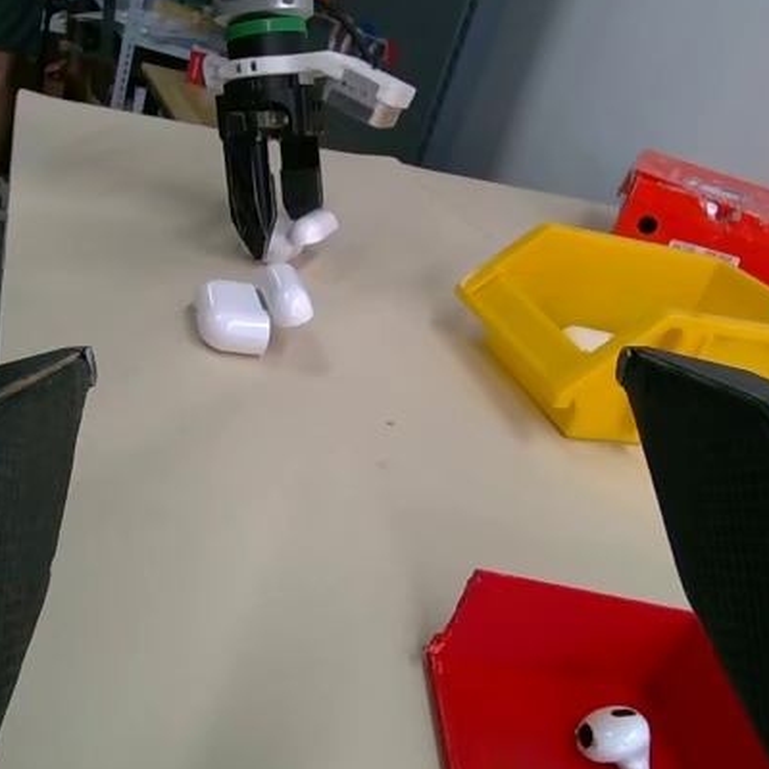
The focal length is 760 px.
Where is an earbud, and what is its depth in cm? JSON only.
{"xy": [612, 737], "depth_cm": 20.9}
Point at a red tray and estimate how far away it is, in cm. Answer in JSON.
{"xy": [531, 652], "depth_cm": 23.3}
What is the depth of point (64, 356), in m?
0.096
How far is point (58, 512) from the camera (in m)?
0.089
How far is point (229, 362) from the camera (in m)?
0.372
